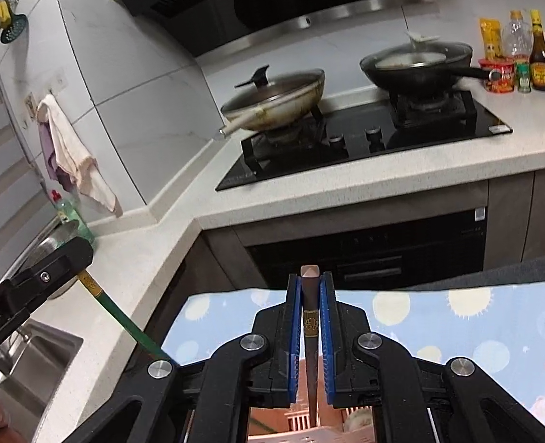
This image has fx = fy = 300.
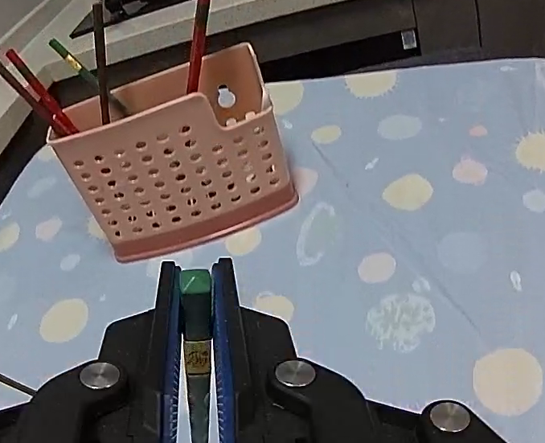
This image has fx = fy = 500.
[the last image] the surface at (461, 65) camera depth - 21.5 inches.
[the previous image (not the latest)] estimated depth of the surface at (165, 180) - 33.2 inches.
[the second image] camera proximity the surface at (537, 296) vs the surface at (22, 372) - The surface at (537, 296).
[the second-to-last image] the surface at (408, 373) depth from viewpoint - 2.3 inches.
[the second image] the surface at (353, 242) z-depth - 16.4 inches.
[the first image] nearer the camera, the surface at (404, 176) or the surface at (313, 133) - The surface at (404, 176).
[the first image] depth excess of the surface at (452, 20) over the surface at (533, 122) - 8.9 inches.
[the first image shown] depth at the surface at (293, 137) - 33.3 inches.
